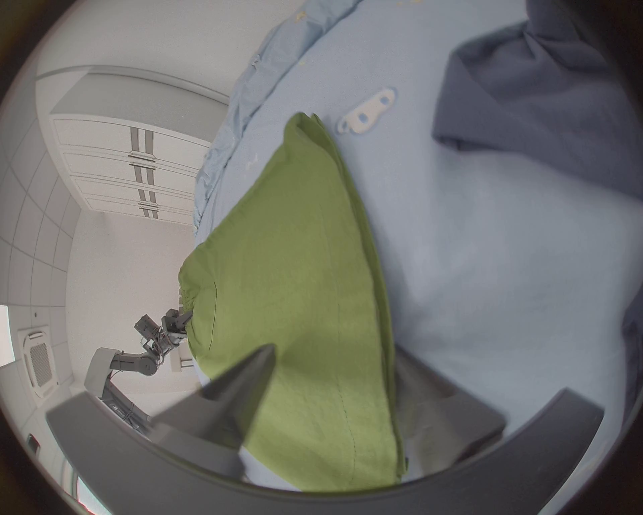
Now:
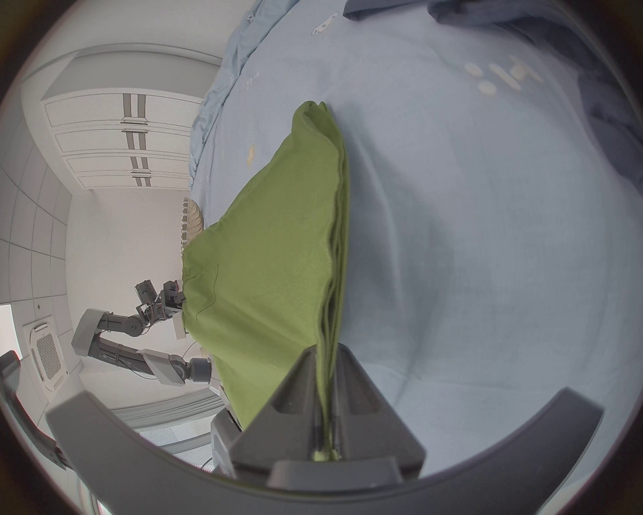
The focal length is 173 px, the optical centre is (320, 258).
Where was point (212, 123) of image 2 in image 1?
[215, 182]
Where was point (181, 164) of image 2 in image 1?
[188, 202]
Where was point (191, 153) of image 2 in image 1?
[194, 204]
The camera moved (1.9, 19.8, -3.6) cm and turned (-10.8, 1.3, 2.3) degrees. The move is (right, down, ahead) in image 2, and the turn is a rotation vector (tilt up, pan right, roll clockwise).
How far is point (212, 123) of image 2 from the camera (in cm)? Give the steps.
Match in image 1: (215, 182)
Lens distortion: too large to triangulate
Depth by eye ≈ 57.2 cm
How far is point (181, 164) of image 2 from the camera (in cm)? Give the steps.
Match in image 1: (188, 202)
Lens distortion: too large to triangulate
Depth by eye ≈ 141.7 cm
